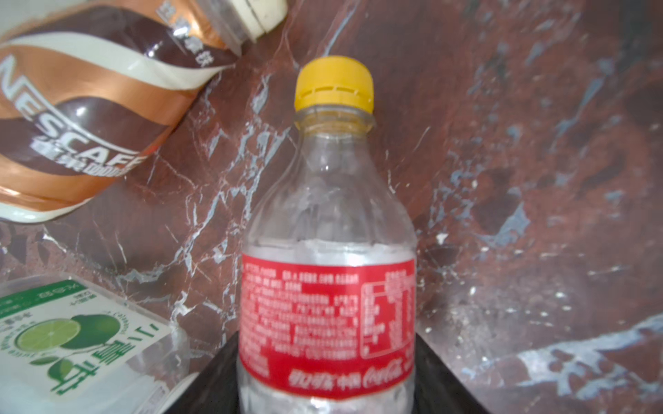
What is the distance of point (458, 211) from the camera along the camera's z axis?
0.319 ft

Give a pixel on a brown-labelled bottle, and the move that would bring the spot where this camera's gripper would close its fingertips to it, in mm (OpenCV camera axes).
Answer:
(82, 118), offset (-83, -80, -13)

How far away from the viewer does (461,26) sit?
0.090 metres

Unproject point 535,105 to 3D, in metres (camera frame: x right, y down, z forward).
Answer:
(0.079, -0.036, 0.086)

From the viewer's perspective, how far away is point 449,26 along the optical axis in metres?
0.091

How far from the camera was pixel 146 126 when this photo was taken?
0.301 ft

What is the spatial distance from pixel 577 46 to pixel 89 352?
0.793ft

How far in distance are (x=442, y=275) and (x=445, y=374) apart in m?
0.042

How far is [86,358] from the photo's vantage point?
0.114m

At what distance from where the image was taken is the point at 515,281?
9.4cm

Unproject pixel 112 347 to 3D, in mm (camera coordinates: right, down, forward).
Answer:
(-111, 68, 122)

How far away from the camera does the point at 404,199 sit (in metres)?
0.103

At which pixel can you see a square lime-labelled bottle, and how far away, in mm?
(71, 333), 126 mm

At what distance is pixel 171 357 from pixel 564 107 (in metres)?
0.212

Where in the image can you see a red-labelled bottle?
[326, 215]

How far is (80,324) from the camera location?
13.2cm

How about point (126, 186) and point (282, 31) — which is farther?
point (126, 186)

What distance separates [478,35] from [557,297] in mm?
100

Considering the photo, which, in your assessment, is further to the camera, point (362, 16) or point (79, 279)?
point (79, 279)

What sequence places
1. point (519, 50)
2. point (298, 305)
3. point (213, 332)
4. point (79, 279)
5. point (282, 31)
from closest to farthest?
point (298, 305) < point (519, 50) < point (282, 31) < point (213, 332) < point (79, 279)
